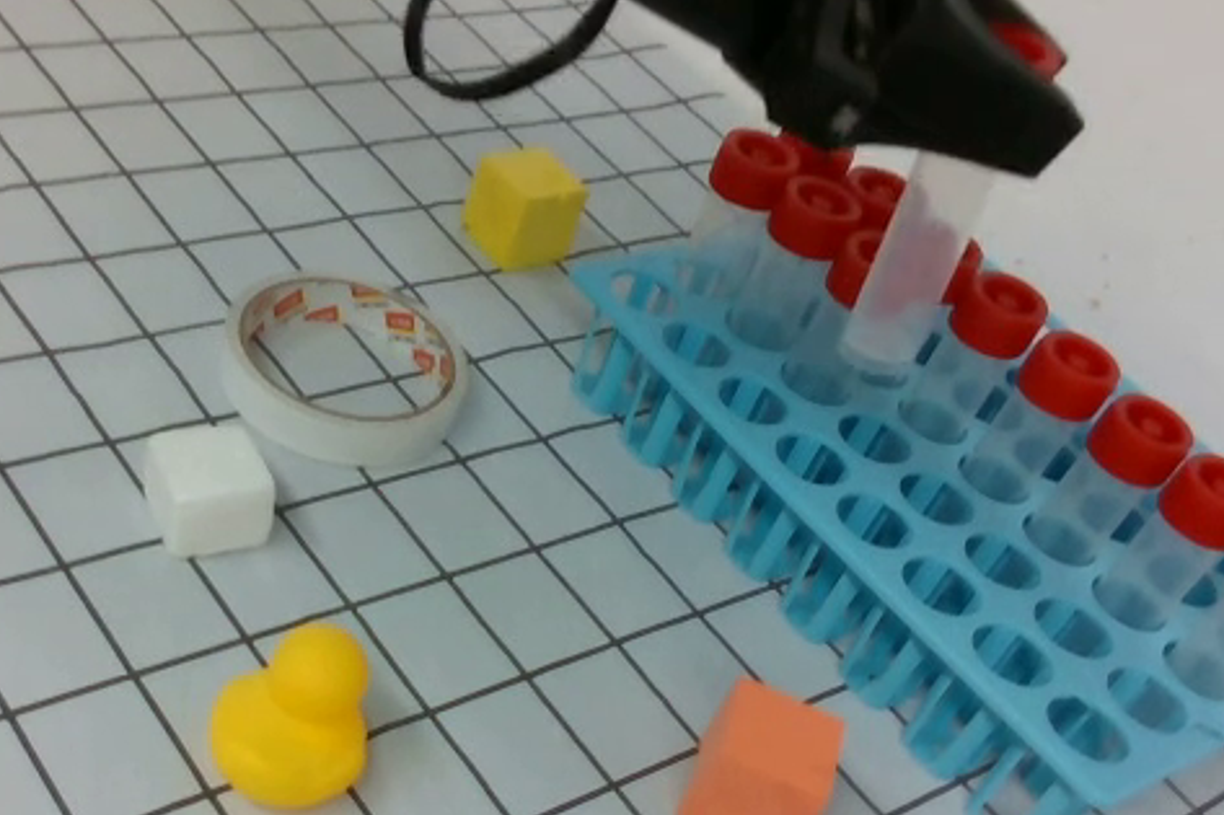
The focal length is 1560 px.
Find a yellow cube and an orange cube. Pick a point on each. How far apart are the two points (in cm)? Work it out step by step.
Yellow cube: at (526, 200), depth ≈ 65.7 cm
Orange cube: at (767, 767), depth ≈ 46.1 cm
Difference in the image plane ≈ 22.8 cm
Depth difference = 65.7 - 46.1 = 19.6 cm
Distance = sqrt(difference in the image plane^2 + depth difference^2) = sqrt(22.8^2 + 19.6^2) = 30.1 cm
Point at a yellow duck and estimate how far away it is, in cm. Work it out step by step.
Pixel: (291, 730)
Opposite edges: (288, 635), (288, 808)
Apparent size = 808 - 635 = 173 px
Real size ≈ 5.0 cm
Distance from the camera = focal length * real size / apparent size = 1560 * 5.0 / 173 = 45.1 cm
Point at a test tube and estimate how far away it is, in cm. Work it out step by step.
Pixel: (1139, 438)
Opposite edges: (1080, 459), (1137, 504)
Apparent size = sqrt((1137 - 1080)^2 + (504 - 459)^2) = 73 px
Real size ≈ 2.3 cm
Distance from the camera = focal length * real size / apparent size = 1560 * 2.3 / 73 = 49.2 cm
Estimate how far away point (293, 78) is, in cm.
75.1
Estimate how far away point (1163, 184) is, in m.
0.690
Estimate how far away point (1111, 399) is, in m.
0.555
